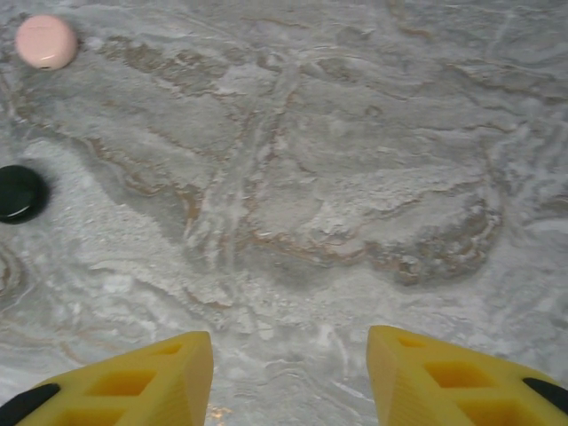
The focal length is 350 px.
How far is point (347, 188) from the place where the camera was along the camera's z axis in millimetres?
294

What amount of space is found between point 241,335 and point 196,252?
7.6cm

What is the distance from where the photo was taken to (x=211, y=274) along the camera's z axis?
0.280 metres

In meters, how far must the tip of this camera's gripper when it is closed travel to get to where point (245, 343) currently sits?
0.191

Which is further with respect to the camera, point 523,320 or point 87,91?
point 87,91

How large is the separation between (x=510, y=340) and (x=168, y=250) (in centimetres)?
28.2

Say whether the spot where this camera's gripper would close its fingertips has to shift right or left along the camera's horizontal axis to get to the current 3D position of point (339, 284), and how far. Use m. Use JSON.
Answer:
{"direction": "right", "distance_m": 0.042}

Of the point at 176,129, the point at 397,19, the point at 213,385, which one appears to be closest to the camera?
the point at 213,385

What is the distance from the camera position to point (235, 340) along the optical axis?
10.63 inches

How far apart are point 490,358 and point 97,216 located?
0.299 meters

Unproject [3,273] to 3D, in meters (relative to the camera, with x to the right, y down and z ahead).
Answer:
(-0.230, 0.050, 0.281)

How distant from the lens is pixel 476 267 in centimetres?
28.0

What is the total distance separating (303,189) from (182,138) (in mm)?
116

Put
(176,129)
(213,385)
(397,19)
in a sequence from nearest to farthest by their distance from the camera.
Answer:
1. (213,385)
2. (176,129)
3. (397,19)

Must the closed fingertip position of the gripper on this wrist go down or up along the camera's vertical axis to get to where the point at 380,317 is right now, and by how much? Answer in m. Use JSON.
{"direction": "down", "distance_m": 0.047}

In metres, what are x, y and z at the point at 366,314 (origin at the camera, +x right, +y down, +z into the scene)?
(0.064, 0.080, 0.273)

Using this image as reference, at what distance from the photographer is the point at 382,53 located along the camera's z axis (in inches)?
12.57

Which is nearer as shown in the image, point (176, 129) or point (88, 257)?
point (88, 257)

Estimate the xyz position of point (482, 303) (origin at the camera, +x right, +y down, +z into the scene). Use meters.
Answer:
(0.157, 0.072, 0.274)

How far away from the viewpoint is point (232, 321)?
27.3 cm

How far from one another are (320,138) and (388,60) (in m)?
0.100

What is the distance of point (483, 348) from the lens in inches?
10.52

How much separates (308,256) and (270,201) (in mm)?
56

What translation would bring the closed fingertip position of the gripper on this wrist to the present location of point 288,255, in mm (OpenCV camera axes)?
(2, -1, 190)

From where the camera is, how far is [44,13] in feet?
1.083

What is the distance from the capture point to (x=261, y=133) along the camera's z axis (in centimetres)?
30.4

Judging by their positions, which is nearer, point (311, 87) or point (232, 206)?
point (232, 206)
